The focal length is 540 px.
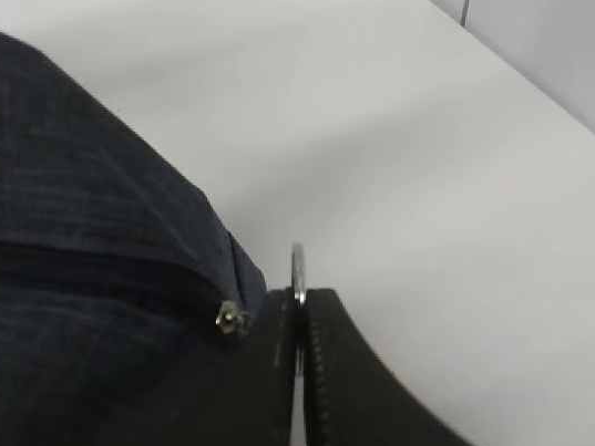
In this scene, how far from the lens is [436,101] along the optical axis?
14.86 inches

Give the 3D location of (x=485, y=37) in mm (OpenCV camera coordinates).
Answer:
(139, -138, 398)

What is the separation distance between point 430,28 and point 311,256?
22.9 cm

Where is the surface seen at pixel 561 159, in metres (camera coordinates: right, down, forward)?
(0.162, -0.039, 0.334)

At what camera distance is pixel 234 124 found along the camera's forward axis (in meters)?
0.38

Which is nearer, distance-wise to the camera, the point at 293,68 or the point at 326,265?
the point at 326,265

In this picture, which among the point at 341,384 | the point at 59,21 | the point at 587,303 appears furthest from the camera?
the point at 59,21

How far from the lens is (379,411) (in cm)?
7.4

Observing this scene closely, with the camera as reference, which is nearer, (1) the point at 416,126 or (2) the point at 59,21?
(1) the point at 416,126

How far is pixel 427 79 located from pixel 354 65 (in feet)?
0.18

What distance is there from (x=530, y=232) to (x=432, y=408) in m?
0.12

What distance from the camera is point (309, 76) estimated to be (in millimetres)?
407

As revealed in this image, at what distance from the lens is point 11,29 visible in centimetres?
48.5

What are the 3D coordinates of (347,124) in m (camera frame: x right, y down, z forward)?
(0.034, -0.068, 0.373)

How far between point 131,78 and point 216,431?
0.40m

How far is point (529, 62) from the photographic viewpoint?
36.8cm

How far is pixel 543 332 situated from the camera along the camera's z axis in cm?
27.0

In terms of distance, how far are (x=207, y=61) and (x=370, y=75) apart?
130 mm

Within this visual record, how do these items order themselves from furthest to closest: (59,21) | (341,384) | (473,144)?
(59,21) → (473,144) → (341,384)

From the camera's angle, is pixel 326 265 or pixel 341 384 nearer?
pixel 341 384

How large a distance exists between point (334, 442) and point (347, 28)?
0.42 meters

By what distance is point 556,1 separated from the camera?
326 mm

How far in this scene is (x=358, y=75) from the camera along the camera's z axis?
1.320ft
